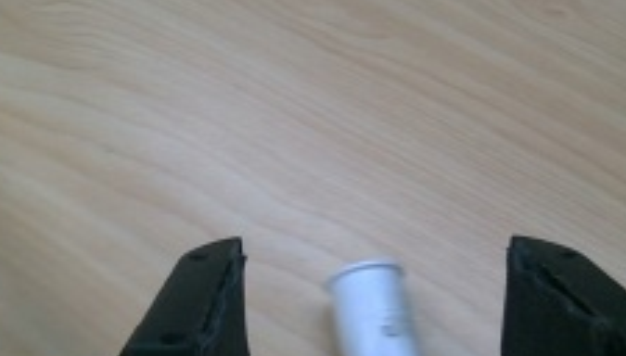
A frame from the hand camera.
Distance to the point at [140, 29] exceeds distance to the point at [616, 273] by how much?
~7 cm

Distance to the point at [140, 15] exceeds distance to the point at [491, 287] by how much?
~8 cm

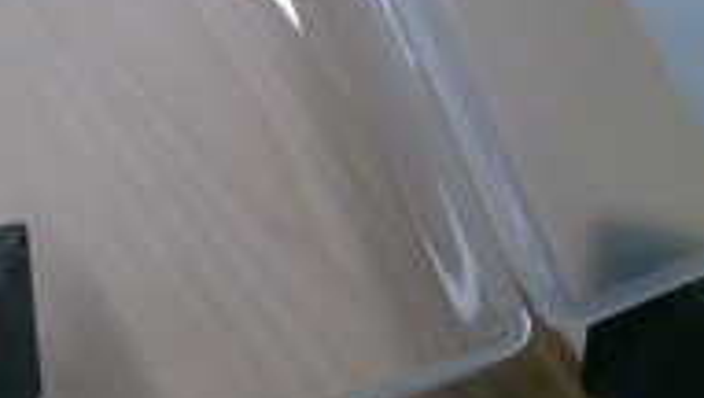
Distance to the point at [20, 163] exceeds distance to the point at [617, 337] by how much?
~2 cm

